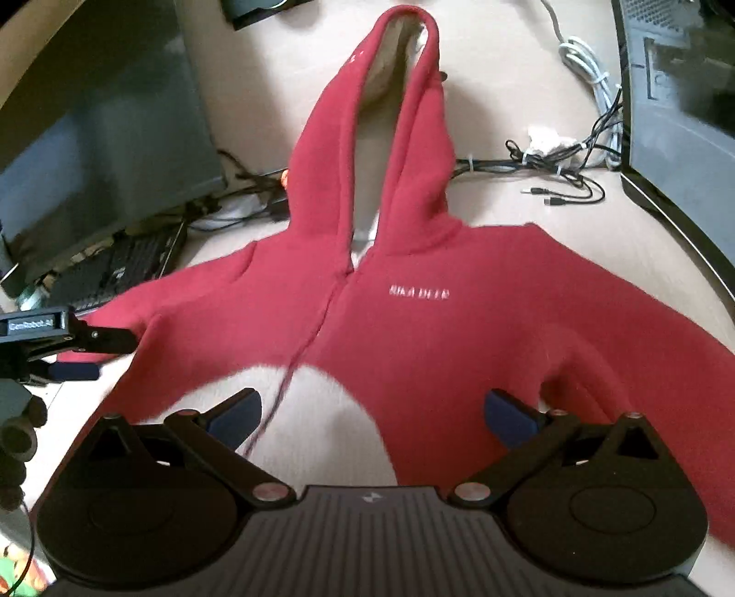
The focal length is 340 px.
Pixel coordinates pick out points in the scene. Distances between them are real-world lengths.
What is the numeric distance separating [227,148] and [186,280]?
0.27 meters

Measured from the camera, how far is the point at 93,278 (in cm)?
47.6

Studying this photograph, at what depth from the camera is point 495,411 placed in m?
0.12

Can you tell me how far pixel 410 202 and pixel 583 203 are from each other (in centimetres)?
21.8

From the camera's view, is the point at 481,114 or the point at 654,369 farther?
the point at 481,114

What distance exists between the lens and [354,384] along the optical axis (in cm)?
22.5

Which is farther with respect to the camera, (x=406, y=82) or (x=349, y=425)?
(x=406, y=82)

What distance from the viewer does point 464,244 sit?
0.29 metres

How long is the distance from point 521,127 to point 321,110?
0.28 meters

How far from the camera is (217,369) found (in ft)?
0.89

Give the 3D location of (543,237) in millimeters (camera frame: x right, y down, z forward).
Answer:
(152, -78, 265)

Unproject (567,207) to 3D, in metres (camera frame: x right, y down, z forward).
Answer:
(0.228, -0.138, 0.332)

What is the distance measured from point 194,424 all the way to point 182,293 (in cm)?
29.9

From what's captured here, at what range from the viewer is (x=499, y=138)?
1.296 ft

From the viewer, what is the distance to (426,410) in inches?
7.87

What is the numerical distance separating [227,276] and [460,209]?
0.27 m

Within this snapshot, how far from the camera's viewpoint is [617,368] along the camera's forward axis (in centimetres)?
17.8

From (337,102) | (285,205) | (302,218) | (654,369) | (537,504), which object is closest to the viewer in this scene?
(537,504)

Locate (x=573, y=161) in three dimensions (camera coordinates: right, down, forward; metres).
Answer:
(0.267, -0.218, 0.354)

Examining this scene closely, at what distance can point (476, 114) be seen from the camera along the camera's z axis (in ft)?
1.25

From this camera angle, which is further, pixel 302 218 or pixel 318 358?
pixel 302 218

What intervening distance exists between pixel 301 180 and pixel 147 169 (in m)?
0.27

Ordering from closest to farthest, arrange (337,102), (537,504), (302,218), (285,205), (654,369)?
1. (537,504)
2. (654,369)
3. (337,102)
4. (302,218)
5. (285,205)
